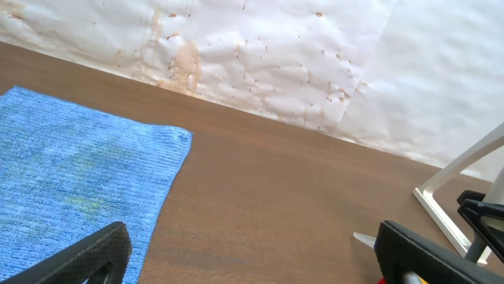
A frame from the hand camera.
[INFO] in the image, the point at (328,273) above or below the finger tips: below
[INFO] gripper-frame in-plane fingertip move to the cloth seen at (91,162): 22 centimetres left, 10 centimetres down
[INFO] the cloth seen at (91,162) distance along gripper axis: 20 centimetres
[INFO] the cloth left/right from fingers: 22 centimetres left
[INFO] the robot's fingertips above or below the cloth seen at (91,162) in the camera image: below
